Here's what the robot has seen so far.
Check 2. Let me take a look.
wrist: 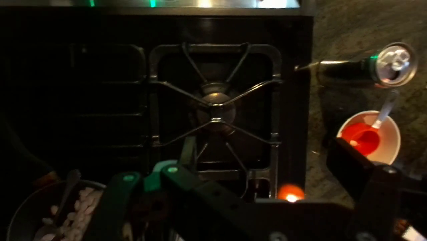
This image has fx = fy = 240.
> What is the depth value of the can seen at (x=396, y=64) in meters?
The can seen at (x=396, y=64) sits about 0.313 m away.
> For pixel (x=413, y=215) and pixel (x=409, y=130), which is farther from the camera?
Pixel (x=409, y=130) is the farther one.
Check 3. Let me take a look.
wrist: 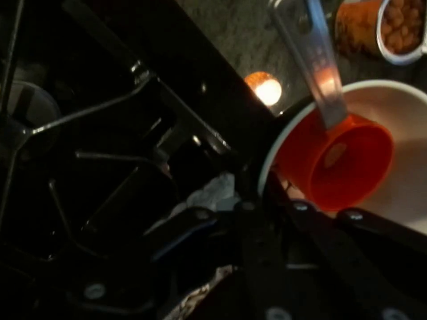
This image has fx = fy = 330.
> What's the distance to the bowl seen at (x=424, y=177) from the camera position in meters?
0.193 m, roughly.
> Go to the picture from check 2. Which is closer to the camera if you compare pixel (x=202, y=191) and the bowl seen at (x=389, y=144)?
Pixel (x=202, y=191) is in front.
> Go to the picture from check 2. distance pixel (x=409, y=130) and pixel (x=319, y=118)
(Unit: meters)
Roughly 0.186 m in a straight line.
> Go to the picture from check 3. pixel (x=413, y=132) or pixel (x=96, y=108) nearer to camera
Pixel (x=413, y=132).
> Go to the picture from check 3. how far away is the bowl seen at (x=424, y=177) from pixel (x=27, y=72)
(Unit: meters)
I get 0.306 m.
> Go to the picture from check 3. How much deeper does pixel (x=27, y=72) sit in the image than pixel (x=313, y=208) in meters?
By about 0.146 m.
